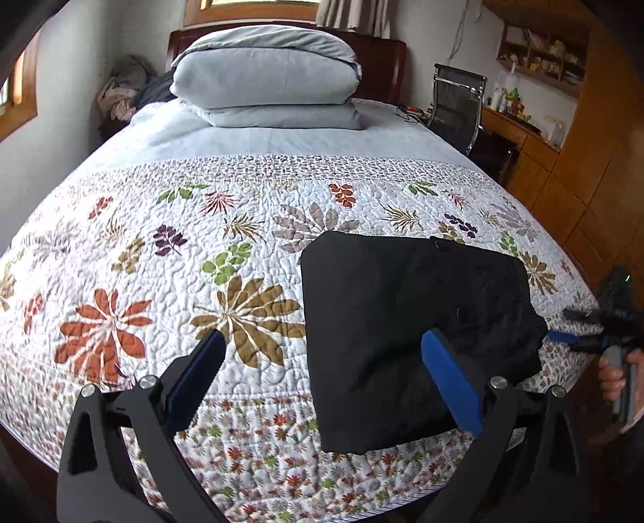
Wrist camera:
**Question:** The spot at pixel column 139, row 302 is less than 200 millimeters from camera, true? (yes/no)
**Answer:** no

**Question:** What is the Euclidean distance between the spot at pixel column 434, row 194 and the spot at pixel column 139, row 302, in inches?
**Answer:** approximately 26.9 inches

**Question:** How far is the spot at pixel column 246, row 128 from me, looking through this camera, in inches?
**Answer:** approximately 32.6 inches

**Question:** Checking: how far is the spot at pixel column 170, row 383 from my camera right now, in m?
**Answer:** approximately 0.067 meters

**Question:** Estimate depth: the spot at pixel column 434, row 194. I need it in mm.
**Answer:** approximately 597 millimeters

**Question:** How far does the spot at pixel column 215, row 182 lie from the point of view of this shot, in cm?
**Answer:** approximately 54.5 centimeters

